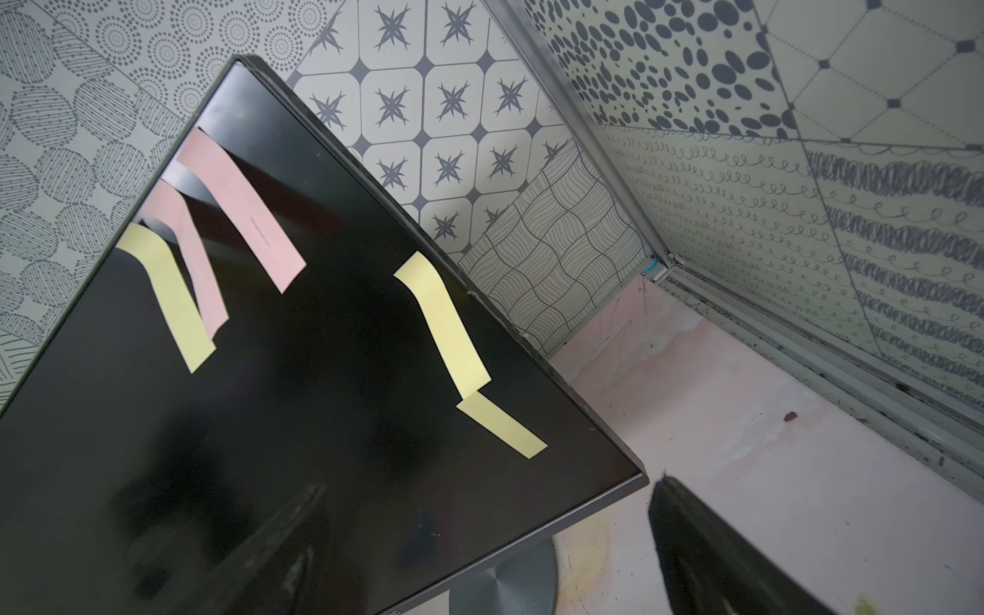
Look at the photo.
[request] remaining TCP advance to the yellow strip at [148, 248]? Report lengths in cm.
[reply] around 10.0 centimeters
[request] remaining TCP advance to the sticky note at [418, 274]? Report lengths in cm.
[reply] around 10.8 centimeters
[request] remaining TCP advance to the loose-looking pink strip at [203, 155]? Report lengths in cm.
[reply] around 10.0 centimeters
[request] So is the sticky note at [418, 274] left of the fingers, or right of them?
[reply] left
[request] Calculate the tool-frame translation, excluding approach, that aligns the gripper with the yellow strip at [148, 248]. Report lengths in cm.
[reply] left: 17.1 centimeters; up: 3.3 centimeters
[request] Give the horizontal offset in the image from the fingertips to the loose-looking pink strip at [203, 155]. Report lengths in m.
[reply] left: 0.128 meters
